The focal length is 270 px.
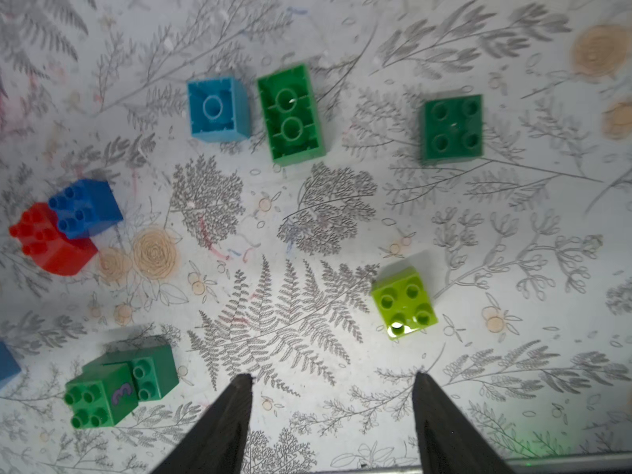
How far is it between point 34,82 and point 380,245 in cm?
29.4

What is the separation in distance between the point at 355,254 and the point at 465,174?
86mm

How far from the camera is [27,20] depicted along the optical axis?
0.219 metres

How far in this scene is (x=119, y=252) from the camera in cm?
22.3

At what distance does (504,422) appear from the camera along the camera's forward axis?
0.173 m

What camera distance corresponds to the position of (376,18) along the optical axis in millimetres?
167

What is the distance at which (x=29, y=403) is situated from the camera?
0.258 metres

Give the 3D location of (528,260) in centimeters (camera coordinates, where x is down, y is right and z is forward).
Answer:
(1.4, 13.6, 16.1)

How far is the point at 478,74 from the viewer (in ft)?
0.516

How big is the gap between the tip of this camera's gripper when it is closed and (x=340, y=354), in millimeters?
102

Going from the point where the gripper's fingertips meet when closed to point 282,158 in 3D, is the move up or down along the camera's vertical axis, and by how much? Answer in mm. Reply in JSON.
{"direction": "up", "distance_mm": 95}

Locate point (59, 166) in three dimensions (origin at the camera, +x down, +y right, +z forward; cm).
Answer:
(-5.3, -20.5, 22.7)

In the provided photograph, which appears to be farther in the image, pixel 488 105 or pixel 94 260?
pixel 94 260

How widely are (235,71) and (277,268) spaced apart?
132 millimetres

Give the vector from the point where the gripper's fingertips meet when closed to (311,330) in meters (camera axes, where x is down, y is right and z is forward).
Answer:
(0.013, -0.009, 0.100)

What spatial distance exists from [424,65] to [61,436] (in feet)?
1.346

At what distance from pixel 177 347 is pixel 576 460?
29.3cm

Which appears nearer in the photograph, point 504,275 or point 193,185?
point 504,275

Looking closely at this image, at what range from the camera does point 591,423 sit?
0.530ft

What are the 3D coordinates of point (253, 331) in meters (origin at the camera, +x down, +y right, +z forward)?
(0.067, -0.047, 0.205)

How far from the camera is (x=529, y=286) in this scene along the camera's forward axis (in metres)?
0.162

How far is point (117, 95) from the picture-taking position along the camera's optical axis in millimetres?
210

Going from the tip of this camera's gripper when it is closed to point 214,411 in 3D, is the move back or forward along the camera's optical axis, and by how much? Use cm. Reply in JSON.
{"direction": "back", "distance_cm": 1.9}

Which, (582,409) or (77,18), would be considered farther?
(77,18)

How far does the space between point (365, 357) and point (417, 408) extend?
10.3 cm
